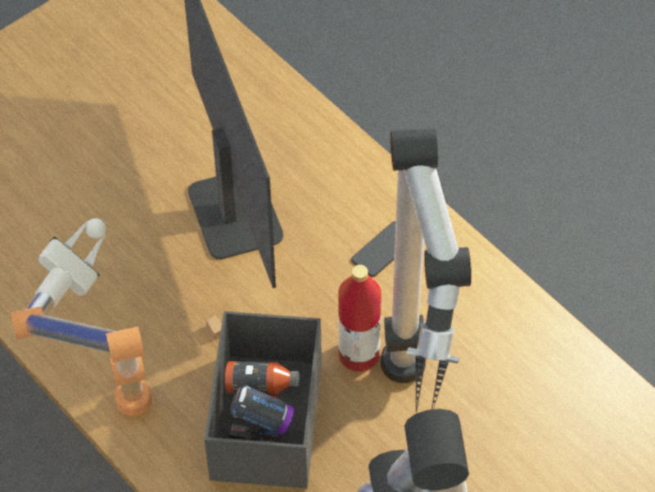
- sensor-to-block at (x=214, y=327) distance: 3.90 m
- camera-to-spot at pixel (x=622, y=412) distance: 3.80 m
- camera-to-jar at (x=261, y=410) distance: 3.60 m
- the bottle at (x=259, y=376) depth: 3.66 m
